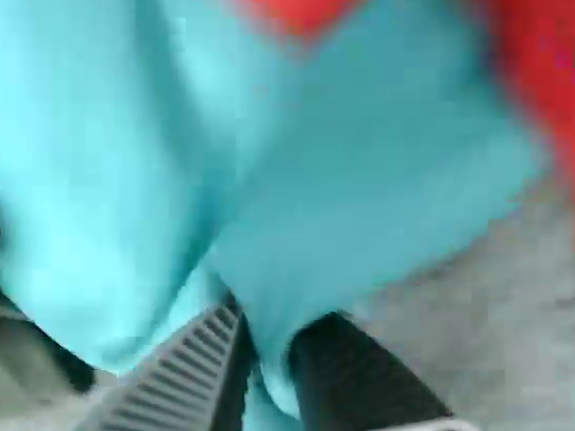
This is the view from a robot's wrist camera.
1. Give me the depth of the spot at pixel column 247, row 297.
12.4 cm
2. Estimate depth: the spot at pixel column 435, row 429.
7.5 cm
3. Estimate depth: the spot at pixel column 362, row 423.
8.0 cm
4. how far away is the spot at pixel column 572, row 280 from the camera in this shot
14.8 cm
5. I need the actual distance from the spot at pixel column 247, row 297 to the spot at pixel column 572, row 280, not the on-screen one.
10.2 cm
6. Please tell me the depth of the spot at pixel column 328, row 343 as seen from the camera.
10.5 cm
